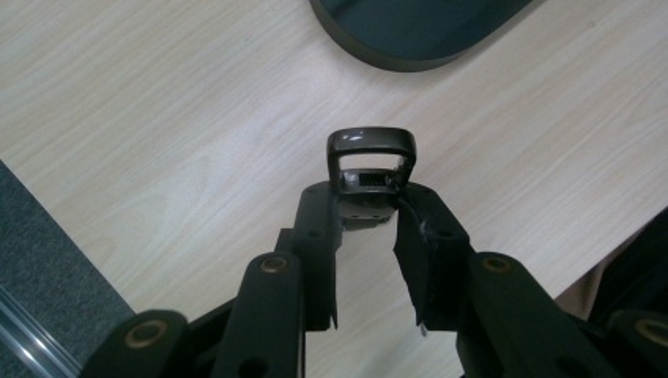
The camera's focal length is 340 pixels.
camera proximity point 511,254 vs point 24,356	point 511,254
viewer distance to point 575,136 (mm)	264
viewer distance to point 580,77 (mm)	262
point 377,71 camera range (mm)	253
